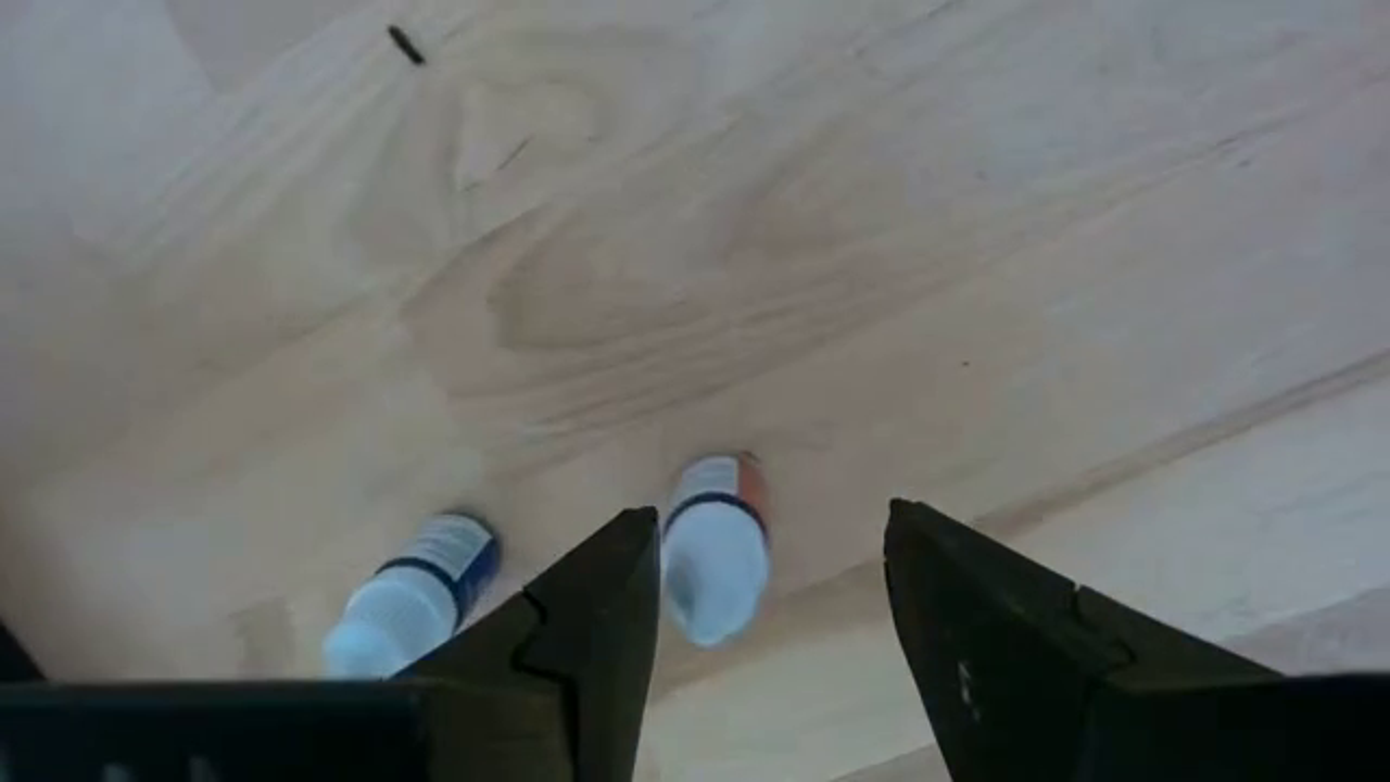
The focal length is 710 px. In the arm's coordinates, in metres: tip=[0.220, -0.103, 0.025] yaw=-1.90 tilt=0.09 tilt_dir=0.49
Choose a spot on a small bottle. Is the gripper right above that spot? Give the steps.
Small bottle: at (717, 565)
Spot straight below the gripper: (765, 501)
Gap right in the picture ~ -0.008 m
Gap up in the picture ~ -0.007 m
Picture right, in the arm's axes = (cos(yaw), sin(yaw)) = (cos(-1.90), sin(-1.90)) = (-0.323, -0.946)
Picture up, in the arm's axes = (-sin(yaw), cos(yaw)) = (0.946, -0.323)
Move = gap right * picture right + gap up * picture up = -0.008 * (-0.323, -0.946) + (-0.007) * (0.946, -0.323) = (-0.004, 0.010) m
Goal = tip + move = (0.220, -0.103) + (-0.004, 0.010) = (0.216, -0.093) m
Length of the move = sqrt((-0.004)**2 + 0.010**2) = 0.011 m
Lined up (within 0.02 m)? 0.011 < 0.02, so yes
